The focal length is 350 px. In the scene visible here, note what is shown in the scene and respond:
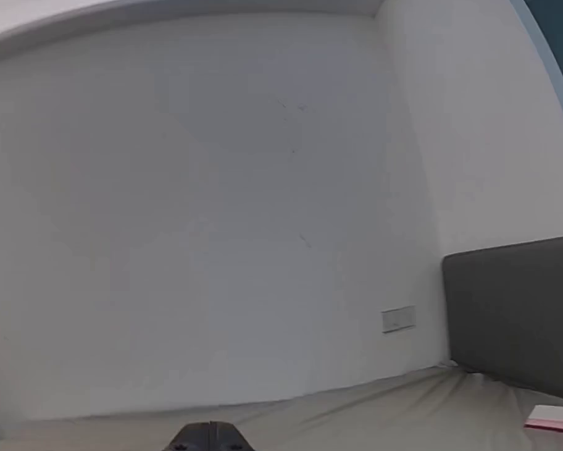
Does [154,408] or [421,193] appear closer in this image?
[154,408]

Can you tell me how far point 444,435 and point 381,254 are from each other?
84.4 centimetres

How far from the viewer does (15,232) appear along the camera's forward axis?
1232 mm

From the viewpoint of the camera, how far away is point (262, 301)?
1404 millimetres

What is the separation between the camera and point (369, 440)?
35.33 inches

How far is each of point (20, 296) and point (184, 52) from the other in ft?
4.47

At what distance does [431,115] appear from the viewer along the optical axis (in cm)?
157.1

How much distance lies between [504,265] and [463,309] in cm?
32.2

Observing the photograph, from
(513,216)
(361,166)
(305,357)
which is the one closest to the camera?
(513,216)

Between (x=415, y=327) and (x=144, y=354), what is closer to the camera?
(x=144, y=354)

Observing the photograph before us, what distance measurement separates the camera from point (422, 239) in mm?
1607

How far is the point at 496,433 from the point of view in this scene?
2.548 ft

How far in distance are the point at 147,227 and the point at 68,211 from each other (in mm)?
364

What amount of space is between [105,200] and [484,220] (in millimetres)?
1574

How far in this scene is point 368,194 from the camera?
1588mm

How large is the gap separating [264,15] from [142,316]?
1597 millimetres

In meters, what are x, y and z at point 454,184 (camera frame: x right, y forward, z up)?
(0.787, 1.492, 0.200)

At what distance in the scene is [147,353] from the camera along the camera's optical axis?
50.01 inches

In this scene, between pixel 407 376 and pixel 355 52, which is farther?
pixel 355 52

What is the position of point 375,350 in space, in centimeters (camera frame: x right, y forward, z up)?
(43.3, 146.6, -53.5)

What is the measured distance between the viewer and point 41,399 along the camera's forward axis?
1130 mm

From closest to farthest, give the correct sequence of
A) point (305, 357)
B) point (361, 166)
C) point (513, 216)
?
point (513, 216) < point (305, 357) < point (361, 166)

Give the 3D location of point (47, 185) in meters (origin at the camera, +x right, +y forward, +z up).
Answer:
(-1.004, 1.298, 0.208)
